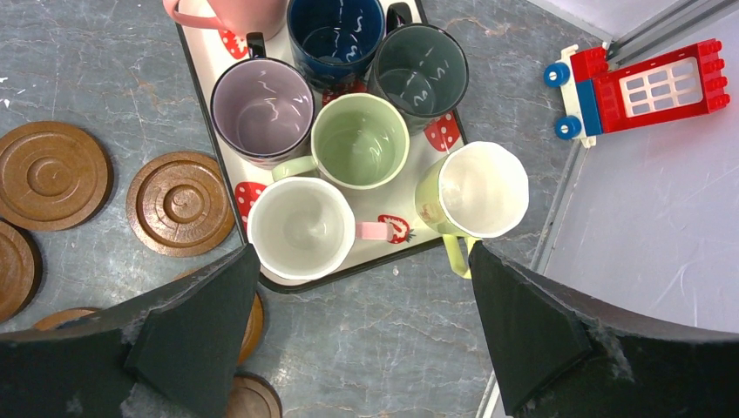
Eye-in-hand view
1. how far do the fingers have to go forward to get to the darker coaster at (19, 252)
Approximately 116 millimeters.
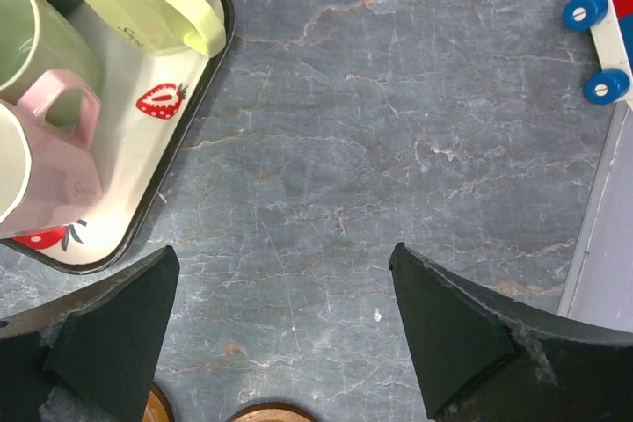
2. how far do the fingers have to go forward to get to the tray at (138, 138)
Approximately 164 millimeters.
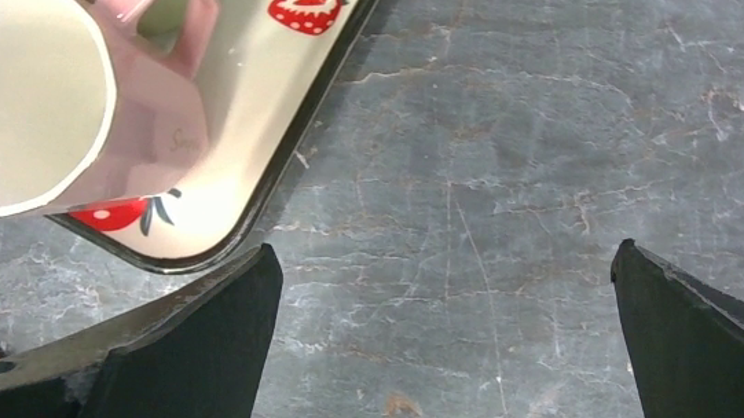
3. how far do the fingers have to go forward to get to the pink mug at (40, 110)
Approximately 106 millimeters.
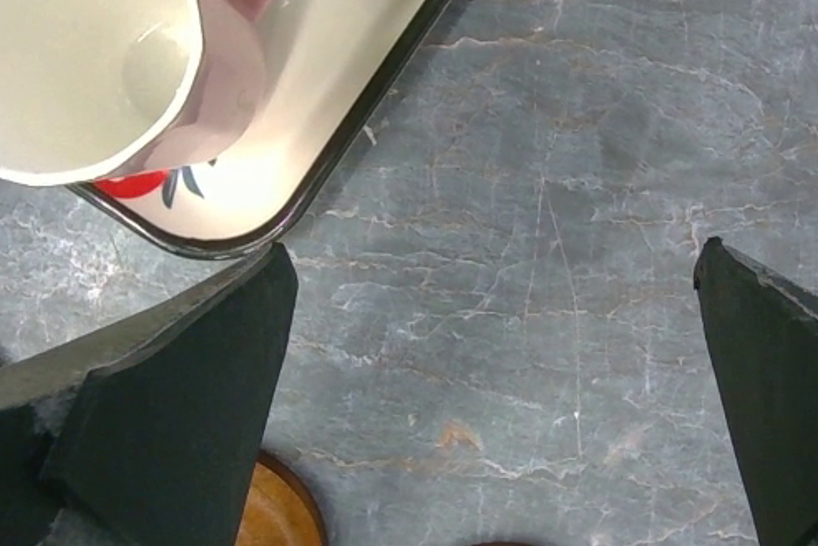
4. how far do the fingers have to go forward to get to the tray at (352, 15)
Approximately 166 millimeters.
